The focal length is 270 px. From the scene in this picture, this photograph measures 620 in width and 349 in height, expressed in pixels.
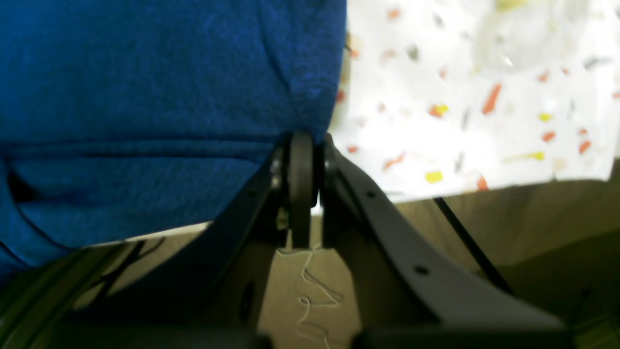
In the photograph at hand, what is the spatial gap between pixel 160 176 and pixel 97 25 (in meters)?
0.081

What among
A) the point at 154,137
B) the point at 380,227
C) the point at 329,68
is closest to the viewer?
the point at 380,227

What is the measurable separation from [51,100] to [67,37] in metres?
0.034

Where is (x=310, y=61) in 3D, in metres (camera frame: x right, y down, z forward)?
(0.000, -0.052, 0.122)

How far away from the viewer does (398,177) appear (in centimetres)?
18.6

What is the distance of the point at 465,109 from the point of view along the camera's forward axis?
170mm

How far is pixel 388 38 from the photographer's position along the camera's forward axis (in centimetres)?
15.4

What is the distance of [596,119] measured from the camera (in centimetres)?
17.3

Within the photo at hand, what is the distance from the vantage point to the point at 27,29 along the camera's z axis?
129 mm

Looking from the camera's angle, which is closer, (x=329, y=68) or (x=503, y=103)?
(x=329, y=68)

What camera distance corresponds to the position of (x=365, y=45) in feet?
0.509

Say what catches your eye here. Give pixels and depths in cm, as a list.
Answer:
- table (484,72): 16.1 cm

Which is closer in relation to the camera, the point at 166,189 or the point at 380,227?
the point at 380,227

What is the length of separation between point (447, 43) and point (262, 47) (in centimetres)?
10.7

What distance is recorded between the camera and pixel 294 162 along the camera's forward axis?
0.317 feet

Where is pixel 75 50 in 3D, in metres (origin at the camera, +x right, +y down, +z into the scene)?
(-0.119, -0.063, 0.132)

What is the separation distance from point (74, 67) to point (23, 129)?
1.99 inches

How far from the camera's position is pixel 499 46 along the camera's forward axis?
0.154 meters
